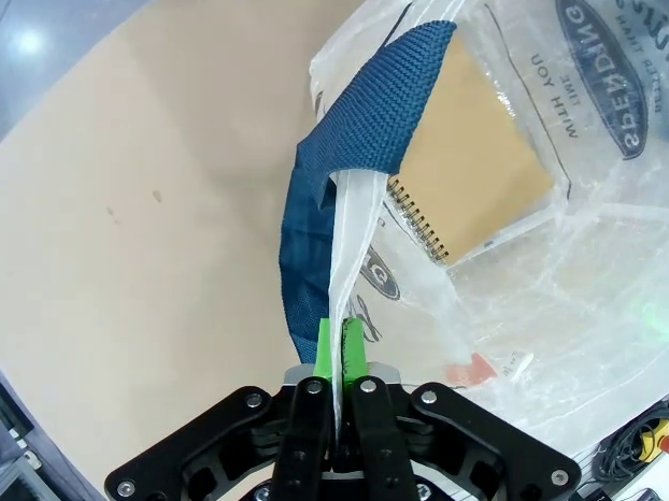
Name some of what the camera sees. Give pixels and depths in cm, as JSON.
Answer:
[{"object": "notebook", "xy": [474, 173], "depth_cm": 34.8}]

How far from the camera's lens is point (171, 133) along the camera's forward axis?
13.63 inches

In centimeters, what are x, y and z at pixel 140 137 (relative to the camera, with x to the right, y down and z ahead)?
(-19.4, -11.4, 34.5)

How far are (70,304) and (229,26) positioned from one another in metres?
0.348

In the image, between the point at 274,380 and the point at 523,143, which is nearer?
the point at 523,143

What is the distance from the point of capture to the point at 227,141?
1.148ft

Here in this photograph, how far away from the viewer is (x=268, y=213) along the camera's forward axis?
1.192 feet

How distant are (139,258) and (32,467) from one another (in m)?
1.977

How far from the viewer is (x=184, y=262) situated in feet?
1.209

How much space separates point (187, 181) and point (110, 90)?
13.6 cm

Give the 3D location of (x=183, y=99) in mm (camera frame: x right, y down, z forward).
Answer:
(-147, -147, 341)

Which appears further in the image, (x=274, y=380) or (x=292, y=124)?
(x=274, y=380)

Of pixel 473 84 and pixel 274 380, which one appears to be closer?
pixel 473 84

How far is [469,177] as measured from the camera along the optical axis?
1.147ft

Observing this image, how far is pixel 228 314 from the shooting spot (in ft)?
1.243

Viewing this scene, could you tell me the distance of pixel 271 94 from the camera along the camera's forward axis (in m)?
0.344

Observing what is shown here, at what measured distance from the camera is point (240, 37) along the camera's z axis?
13.09 inches

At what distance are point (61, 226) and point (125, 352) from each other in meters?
0.158
